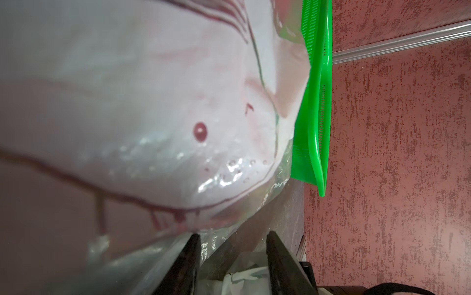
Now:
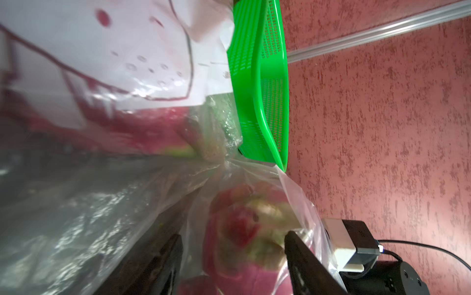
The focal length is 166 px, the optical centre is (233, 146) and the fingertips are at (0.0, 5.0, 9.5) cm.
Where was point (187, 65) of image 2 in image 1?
[273, 147]
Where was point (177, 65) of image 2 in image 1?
[263, 154]
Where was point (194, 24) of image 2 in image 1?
[278, 89]
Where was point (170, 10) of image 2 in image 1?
[260, 84]
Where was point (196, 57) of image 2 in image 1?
[281, 134]
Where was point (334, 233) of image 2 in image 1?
out of view
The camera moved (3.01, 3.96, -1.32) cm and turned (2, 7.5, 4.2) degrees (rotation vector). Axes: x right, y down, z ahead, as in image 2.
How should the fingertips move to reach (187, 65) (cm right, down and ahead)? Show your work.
Same point in image 1: (273, 147)
Lens distortion: small
Without the rotation = (273, 147) rotated by (-2, -7.5, -4.2) degrees = (251, 151)
Parallax in y = 151 - 65 = 86 px
Pixels from centre = 151 - 146 = 5 px
Depth = (focal length · move down - pixels from centre · move ahead) / parallax = (166 · 3.96 - 5 · (-1.32)) / 86 = (657.36 - (-6.6)) / 86 = 663.96 / 86 = 7.7 cm
Right of the camera ≈ -2.2 cm
Down from the camera ≈ -3.6 cm
From the fingertips = (right, down, depth) - fingertips = (-2.2, -3.6, 7.7) - (0.0, 5.0, 9.5) = (-2.2, -8.6, -1.8) cm
Between the fingers? no
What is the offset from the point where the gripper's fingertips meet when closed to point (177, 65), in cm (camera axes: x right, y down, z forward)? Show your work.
Same point in image 1: (263, 154)
Lens distortion: small
Without the rotation = (263, 154) rotated by (-2, -7.5, -4.2) degrees = (242, 158)
Parallax in y = 158 - 65 = 93 px
Pixels from centre = 158 - 146 = 12 px
Depth = (focal length · move down - pixels from centre · move ahead) / parallax = (166 · 3.96 - 12 · (-1.32)) / 93 = (657.36 - (-15.84)) / 93 = 673.2 / 93 = 7.2 cm
Right of the camera ≈ -2.5 cm
Down from the camera ≈ -3.3 cm
From the fingertips = (right, down, depth) - fingertips = (-2.5, -3.3, 7.2) - (0.0, 5.0, 9.5) = (-2.5, -8.3, -2.3) cm
Between the fingers? no
